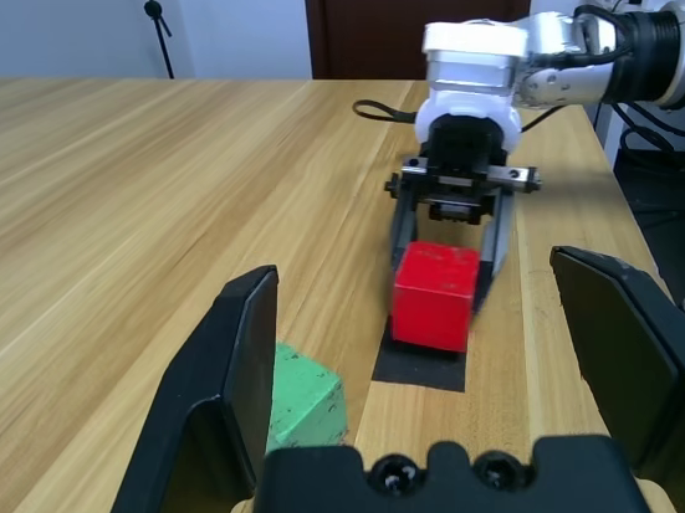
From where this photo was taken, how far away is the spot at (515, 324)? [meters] Roughly 0.291 meters.
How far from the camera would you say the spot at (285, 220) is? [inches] Close to 16.1 inches.
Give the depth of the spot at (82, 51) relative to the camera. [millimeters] 1471 millimeters, roughly.
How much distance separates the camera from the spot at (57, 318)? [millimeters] That's 317 millimeters.
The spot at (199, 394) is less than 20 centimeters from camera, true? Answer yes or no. Yes.
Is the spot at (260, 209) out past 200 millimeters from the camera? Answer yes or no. Yes.
